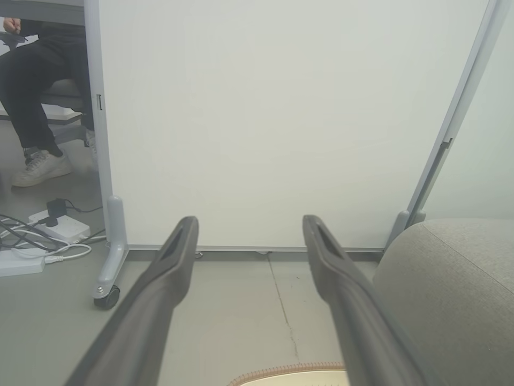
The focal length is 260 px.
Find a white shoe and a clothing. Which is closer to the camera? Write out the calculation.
White shoe: at (48, 166), depth ≈ 128.6 cm
Clothing: at (48, 60), depth ≈ 105.6 cm
Compare the depths: 105.6 < 128.6
Closer to the camera: clothing
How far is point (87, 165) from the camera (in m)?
1.481
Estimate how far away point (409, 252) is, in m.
0.592
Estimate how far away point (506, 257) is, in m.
0.463
